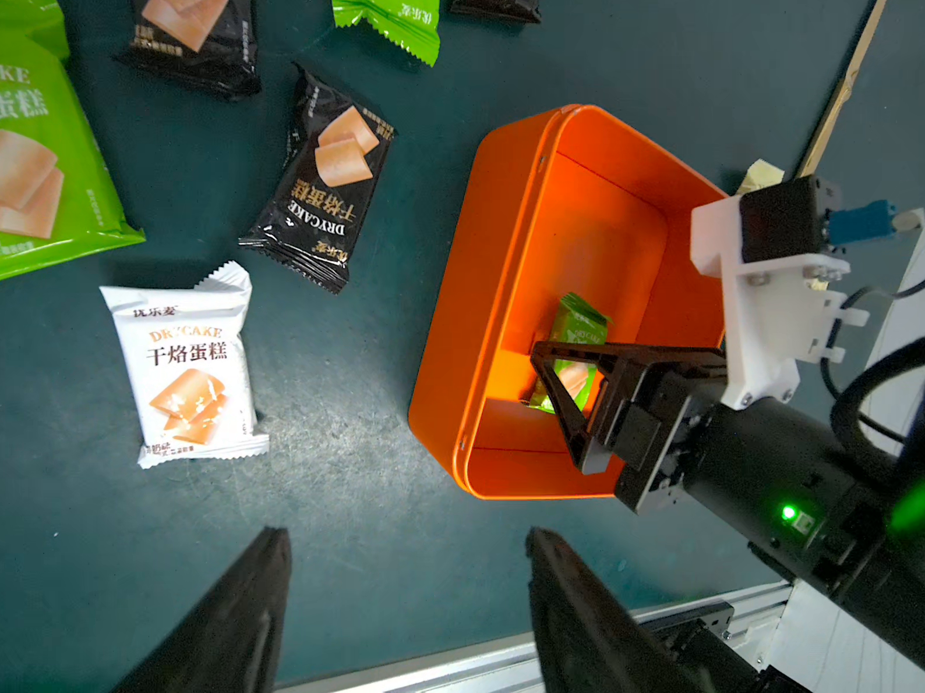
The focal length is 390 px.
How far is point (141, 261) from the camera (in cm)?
16.2
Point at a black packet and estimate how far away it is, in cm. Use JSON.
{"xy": [304, 231], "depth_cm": 17.1}
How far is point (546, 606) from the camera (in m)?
0.084
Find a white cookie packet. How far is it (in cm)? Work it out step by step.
Pixel: (176, 327)
Endpoints: (176, 290), (209, 456)
Apparent size = √((209 - 176)² + (456 - 290)²) = 169 px
Real size ≈ 7.0 cm
Depth = focal length × real size / apparent size = 390 × 7.0 / 169 = 16.2 cm
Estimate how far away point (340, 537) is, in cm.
23.3
